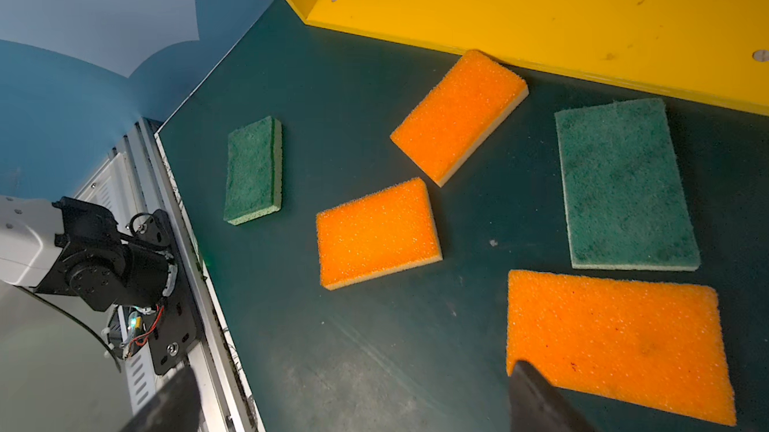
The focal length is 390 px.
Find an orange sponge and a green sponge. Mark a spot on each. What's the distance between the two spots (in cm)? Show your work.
Orange sponge: at (617, 339), depth ≈ 24.5 cm
Green sponge: at (629, 225), depth ≈ 26.5 cm
Gap in the image plane ≈ 6.7 cm
Depth gap = 26.5 - 24.5 = 2.0 cm
Total distance = √(gap in the image plane² + depth gap²) = √(6.7² + 2.0²) = 7.0 cm
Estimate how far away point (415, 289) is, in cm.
34.0
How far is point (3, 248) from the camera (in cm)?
33.0
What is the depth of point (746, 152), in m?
0.266
